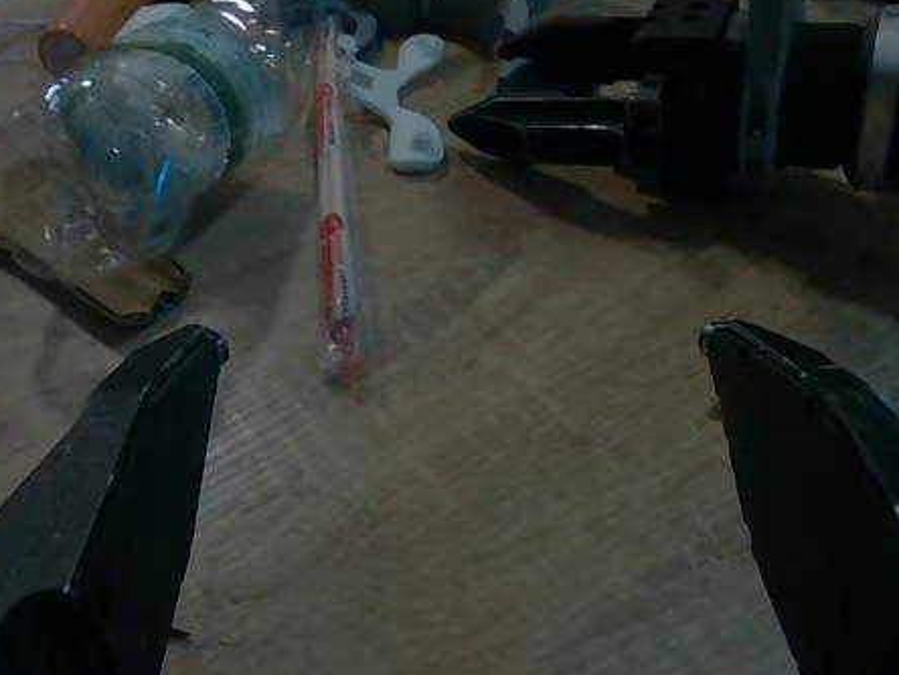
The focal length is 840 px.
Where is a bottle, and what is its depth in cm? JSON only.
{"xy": [88, 183], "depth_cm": 23.5}
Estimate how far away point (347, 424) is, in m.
0.232
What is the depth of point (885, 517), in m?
0.072
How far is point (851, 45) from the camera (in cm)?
26.0
